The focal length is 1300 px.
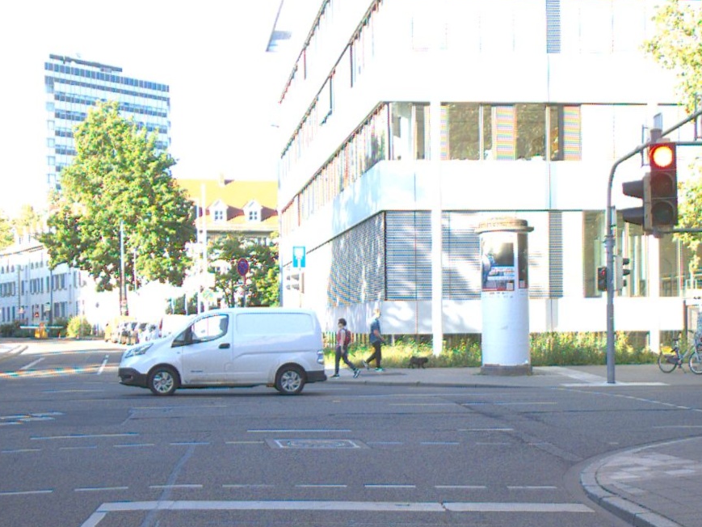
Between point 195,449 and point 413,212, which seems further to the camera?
point 413,212

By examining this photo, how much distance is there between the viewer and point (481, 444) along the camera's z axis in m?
16.4

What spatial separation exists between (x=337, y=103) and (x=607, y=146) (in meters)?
16.3

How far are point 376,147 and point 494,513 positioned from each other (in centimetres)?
3923

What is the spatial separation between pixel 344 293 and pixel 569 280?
549 inches

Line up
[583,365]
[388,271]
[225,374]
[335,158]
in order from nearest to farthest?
[225,374] < [583,365] < [388,271] < [335,158]

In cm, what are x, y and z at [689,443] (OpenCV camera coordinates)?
(426, 216, 1632)

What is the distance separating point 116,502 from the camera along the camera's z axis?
11307mm

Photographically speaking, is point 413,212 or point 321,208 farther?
point 321,208

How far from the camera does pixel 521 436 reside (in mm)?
17472

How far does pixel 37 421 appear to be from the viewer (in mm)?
21102

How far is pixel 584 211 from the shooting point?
48.4 m

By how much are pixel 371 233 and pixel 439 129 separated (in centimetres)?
814

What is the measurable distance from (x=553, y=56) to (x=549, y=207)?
207 inches

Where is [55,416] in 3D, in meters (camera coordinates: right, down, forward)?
(-4.98, 2.46, 21.90)

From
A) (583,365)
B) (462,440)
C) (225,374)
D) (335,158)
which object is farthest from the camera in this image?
(335,158)

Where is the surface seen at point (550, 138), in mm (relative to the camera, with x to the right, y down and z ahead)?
(7643, -4529, 50202)

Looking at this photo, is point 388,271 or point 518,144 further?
point 518,144

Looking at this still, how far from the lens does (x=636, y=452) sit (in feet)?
51.0

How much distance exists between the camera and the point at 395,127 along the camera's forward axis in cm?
5214

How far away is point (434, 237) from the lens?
47.5m

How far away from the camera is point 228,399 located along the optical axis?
1000 inches

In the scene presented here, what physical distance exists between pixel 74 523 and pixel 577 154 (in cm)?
3991
